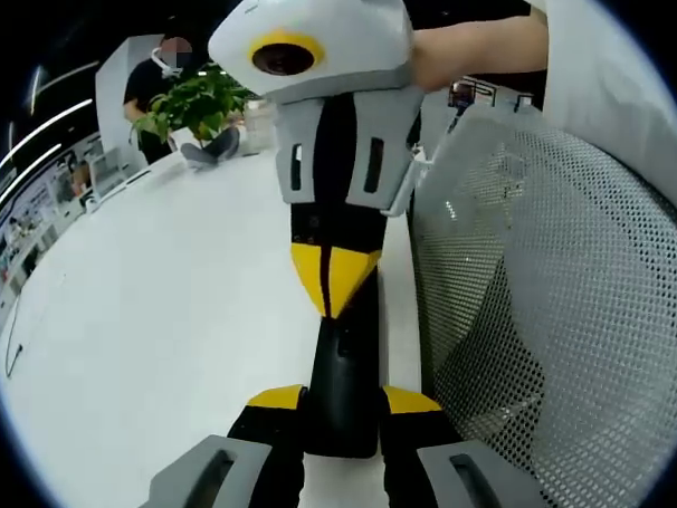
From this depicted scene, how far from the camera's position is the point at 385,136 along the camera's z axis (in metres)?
0.091

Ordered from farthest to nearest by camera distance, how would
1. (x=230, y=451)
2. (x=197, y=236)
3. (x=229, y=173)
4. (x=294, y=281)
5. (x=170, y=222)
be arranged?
(x=229, y=173) → (x=170, y=222) → (x=197, y=236) → (x=294, y=281) → (x=230, y=451)

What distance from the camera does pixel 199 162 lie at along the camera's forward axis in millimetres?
474

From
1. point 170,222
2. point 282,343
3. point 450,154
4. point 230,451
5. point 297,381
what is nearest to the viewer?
point 230,451

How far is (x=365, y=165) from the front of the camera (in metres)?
0.102

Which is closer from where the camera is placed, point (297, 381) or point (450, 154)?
point (297, 381)

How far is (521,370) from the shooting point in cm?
9.2

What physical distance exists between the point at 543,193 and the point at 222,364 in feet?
0.839

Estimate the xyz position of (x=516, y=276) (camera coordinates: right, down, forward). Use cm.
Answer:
(12.1, 1.3, 12.7)

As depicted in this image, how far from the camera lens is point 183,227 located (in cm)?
28.6

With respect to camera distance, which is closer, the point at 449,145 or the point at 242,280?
the point at 242,280

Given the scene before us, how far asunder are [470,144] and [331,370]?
24.6cm

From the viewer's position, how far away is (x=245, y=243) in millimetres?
245

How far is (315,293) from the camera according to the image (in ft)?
0.455

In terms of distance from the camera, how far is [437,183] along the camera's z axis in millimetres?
246

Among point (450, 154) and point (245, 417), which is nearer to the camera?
point (245, 417)

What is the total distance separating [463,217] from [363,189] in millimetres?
138

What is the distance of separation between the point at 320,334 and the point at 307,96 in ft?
0.443

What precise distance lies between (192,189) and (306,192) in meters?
0.419

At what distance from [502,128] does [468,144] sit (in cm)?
4.7

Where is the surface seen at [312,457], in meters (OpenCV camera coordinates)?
(-0.015, 0.109, 0.091)

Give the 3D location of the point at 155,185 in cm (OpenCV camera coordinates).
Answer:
(-50.8, -19.9, 49.2)

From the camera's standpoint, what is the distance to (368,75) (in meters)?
0.070
